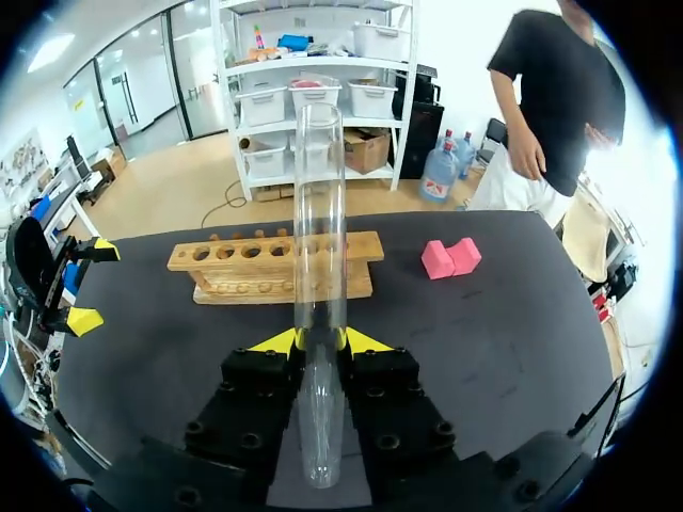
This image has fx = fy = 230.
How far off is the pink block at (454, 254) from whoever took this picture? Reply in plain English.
The pink block at (454, 254) has a depth from the camera of 30.5 cm.

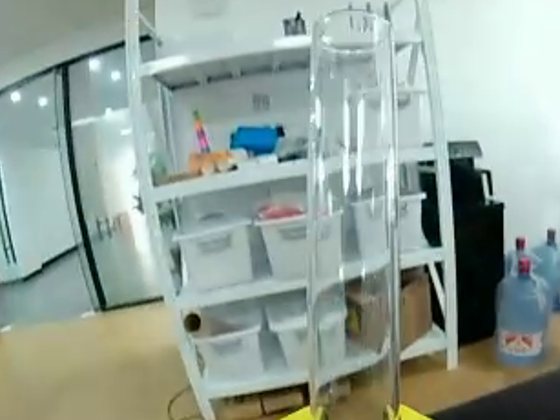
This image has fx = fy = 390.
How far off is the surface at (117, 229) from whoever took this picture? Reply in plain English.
The surface at (117, 229) has a depth from the camera of 329.3 cm.

